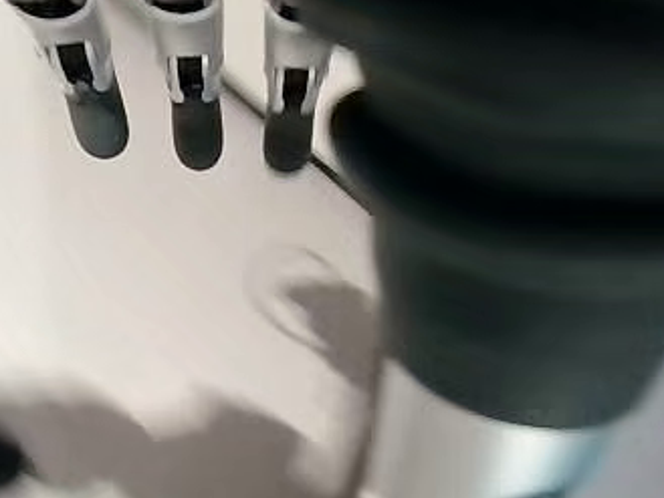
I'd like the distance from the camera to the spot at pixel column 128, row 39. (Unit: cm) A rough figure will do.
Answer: Depth: 73 centimeters.
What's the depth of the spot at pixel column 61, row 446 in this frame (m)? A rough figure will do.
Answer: I'd say 0.59 meters.
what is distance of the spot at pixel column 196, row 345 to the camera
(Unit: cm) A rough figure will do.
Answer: The spot at pixel column 196, row 345 sits about 69 centimeters away.
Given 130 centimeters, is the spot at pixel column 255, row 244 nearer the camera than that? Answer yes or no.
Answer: yes
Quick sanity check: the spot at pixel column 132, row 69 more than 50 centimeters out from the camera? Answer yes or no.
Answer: yes
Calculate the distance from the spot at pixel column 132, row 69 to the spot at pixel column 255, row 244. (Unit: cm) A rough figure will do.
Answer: Straight line: 24 centimeters.
